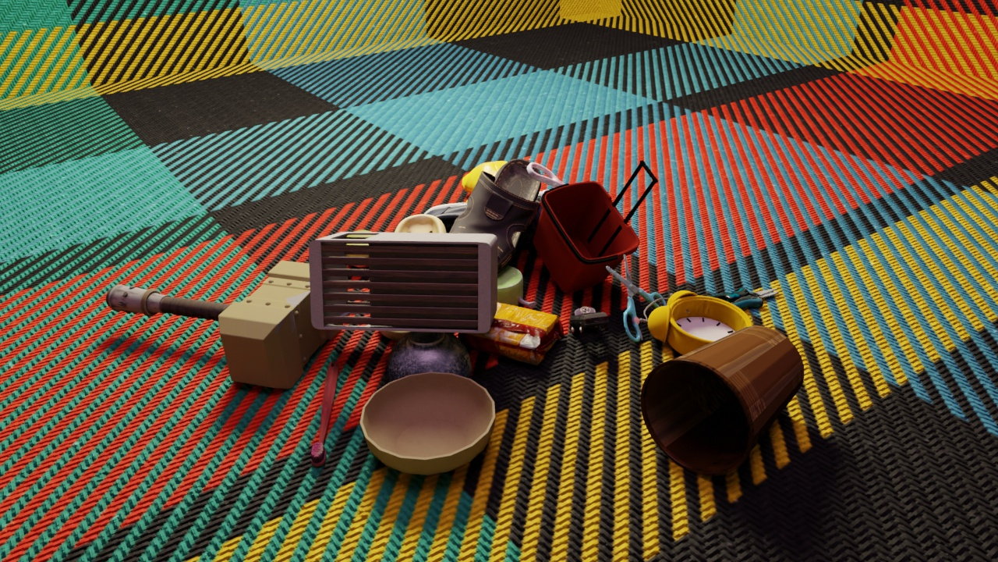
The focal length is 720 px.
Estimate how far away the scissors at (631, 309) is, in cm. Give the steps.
Edge pixels: (610, 266), (633, 341)
True size across the line of sight ~ 11.4 cm
Size in pixels = sqrt((633 - 610)**2 + (341 - 266)**2) = 78 px
Depth = focal length * true size / size in pixels = 720 * 11.4 / 78 = 105.2 cm
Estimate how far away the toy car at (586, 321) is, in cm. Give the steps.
Edge pixels: (569, 328), (608, 315)
True size across the line of sight ~ 5.7 cm
Size in pixels = sqrt((608 - 569)**2 + (328 - 315)**2) = 41 px
Depth = focal length * true size / size in pixels = 720 * 5.7 / 41 = 100.1 cm
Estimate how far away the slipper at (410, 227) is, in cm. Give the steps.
Edge pixels: (429, 214), (382, 336)
True size across the line of sight ~ 19.8 cm
Size in pixels = sqrt((429 - 382)**2 + (336 - 214)**2) = 131 px
Depth = focal length * true size / size in pixels = 720 * 19.8 / 131 = 108.8 cm
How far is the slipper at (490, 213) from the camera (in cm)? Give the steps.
Edge pixels: (520, 159), (500, 267)
True size across the line of sight ~ 17.4 cm
Size in pixels = sqrt((520 - 500)**2 + (267 - 159)**2) = 110 px
Depth = focal length * true size / size in pixels = 720 * 17.4 / 110 = 113.9 cm
